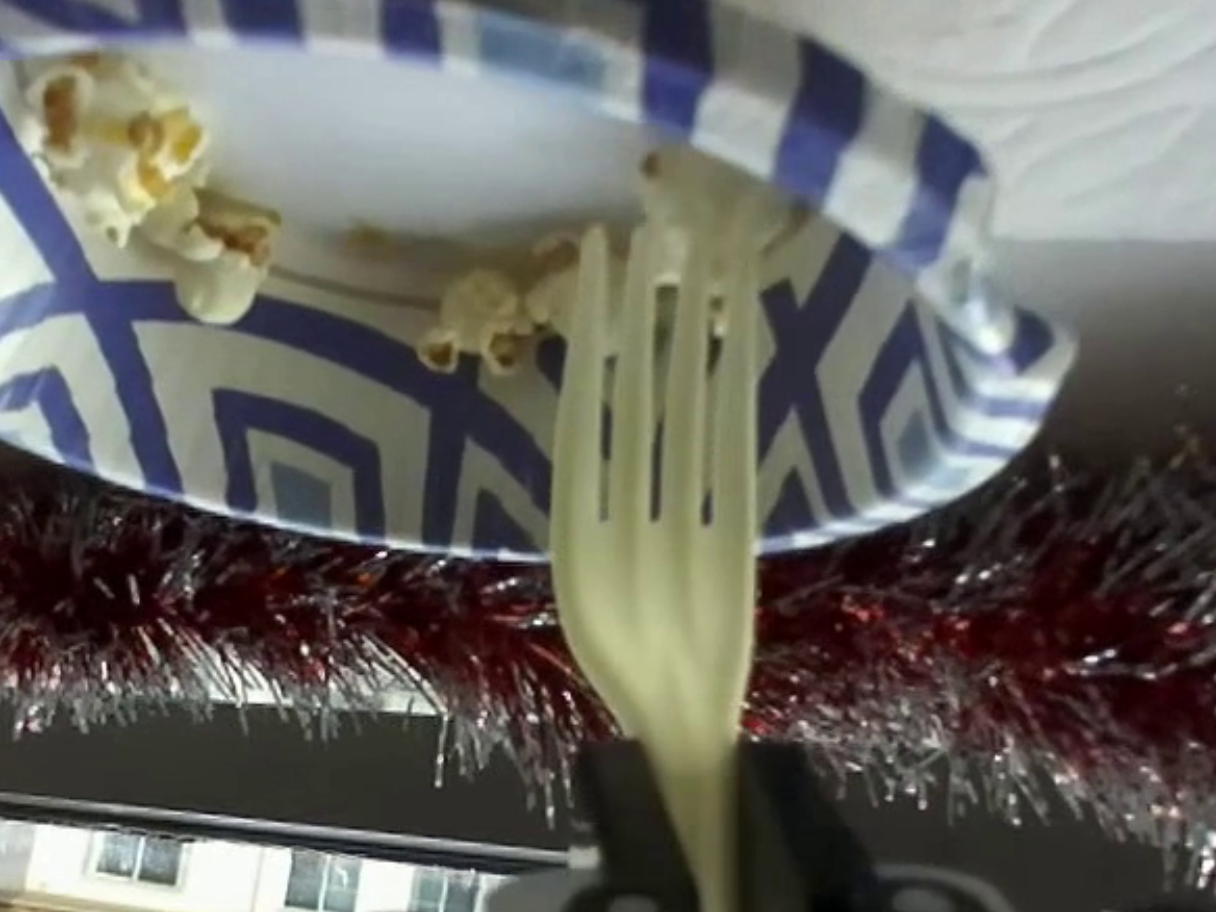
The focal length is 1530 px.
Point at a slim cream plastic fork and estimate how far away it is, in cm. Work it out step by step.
Pixel: (650, 556)
Opposite edges: (562, 613), (753, 616)
Apparent size = sqrt((753 - 562)^2 + (616 - 613)^2) = 191 px
Actual size: about 2.1 cm
Distance = focal length * actual size / apparent size = 1530 * 2.1 / 191 = 16.8 cm
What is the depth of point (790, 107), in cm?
11.7
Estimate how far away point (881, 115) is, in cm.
12.1
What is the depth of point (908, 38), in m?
0.160
